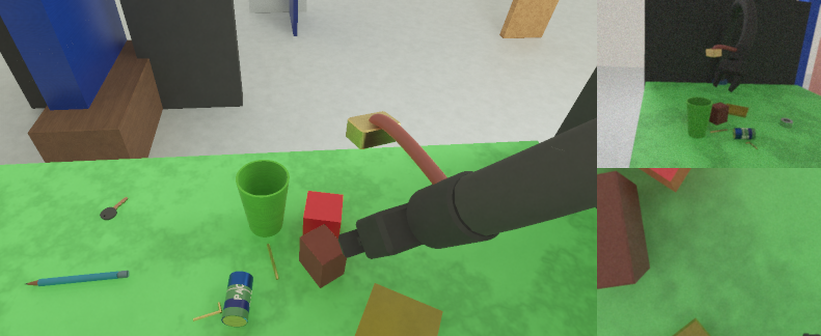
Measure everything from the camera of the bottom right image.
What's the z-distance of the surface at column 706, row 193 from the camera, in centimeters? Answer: Around 21.2 centimeters
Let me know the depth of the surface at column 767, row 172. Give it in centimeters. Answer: Around 21.3 centimeters
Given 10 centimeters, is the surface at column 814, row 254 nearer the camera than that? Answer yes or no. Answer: No
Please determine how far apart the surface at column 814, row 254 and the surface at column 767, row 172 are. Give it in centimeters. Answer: Around 5.8 centimeters
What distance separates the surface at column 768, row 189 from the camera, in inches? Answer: Around 8.4 inches
